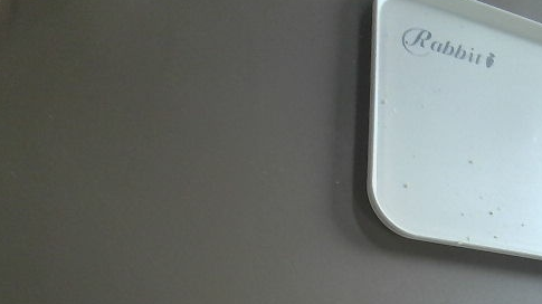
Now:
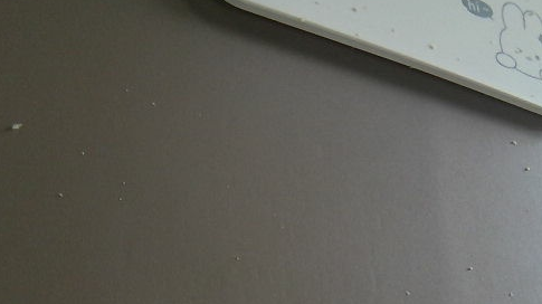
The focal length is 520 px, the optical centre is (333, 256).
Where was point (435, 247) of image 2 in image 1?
out of view
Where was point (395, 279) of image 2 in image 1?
out of view
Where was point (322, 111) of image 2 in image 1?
out of view
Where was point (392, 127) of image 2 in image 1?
out of view
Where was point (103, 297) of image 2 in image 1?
out of view
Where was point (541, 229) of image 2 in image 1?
out of view
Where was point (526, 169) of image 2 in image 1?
out of view
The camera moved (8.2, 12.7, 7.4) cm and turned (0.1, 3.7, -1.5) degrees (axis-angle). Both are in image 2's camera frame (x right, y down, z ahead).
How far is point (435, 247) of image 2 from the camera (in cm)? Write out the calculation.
Same point in image 1: out of view, so can't triangulate
Depth ≈ 30.7 cm
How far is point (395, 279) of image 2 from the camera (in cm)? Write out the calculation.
Same point in image 1: out of view, so can't triangulate
Depth ≈ 28.9 cm
